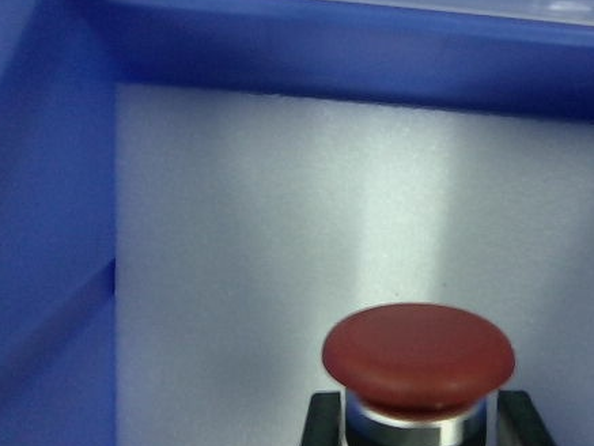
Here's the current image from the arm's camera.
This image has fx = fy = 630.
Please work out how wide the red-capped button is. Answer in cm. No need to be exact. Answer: 4 centimetres.
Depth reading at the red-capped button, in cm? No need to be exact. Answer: 13 centimetres.
